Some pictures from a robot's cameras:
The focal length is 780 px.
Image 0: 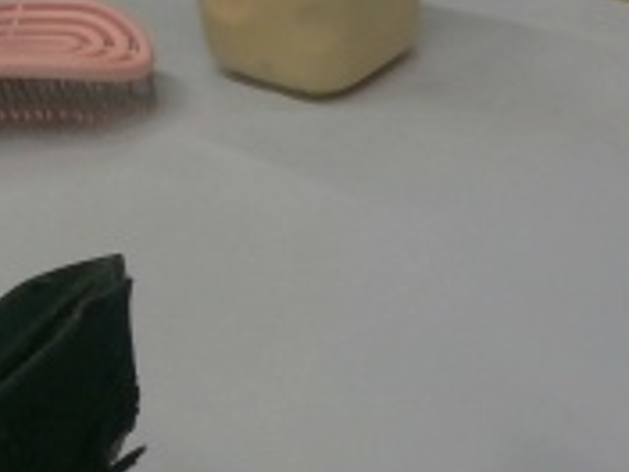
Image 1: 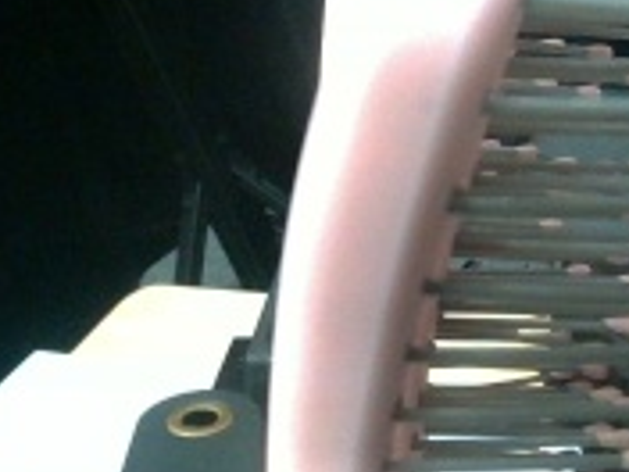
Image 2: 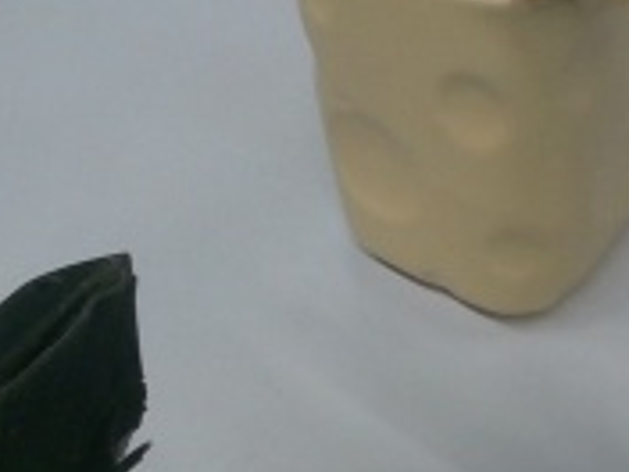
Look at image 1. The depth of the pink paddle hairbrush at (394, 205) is fifty millimetres.
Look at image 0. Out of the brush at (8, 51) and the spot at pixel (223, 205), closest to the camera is the spot at pixel (223, 205).
